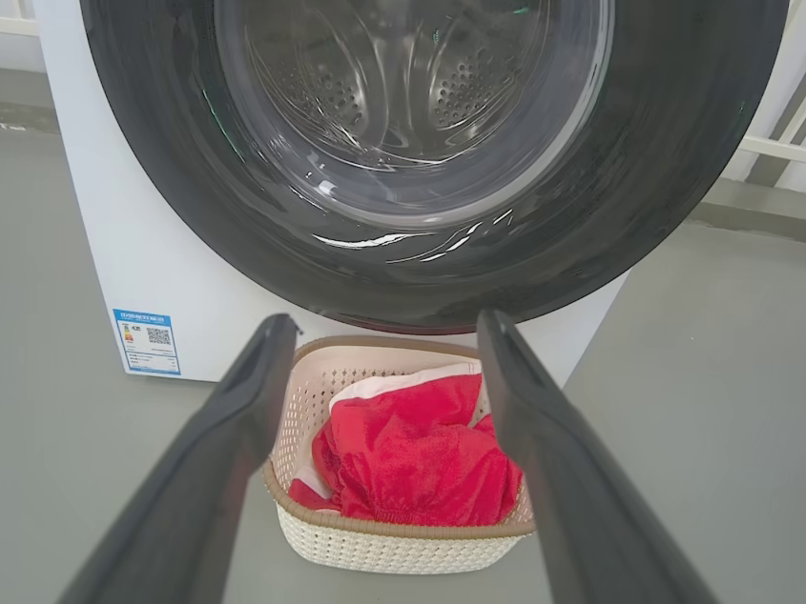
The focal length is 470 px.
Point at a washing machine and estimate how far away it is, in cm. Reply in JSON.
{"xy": [540, 90], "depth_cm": 44.0}
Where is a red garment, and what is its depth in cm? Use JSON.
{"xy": [417, 469], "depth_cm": 45.6}
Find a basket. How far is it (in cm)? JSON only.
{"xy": [344, 543], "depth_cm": 44.9}
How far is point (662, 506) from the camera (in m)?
0.609
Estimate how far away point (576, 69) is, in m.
0.419
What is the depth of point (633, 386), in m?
0.800
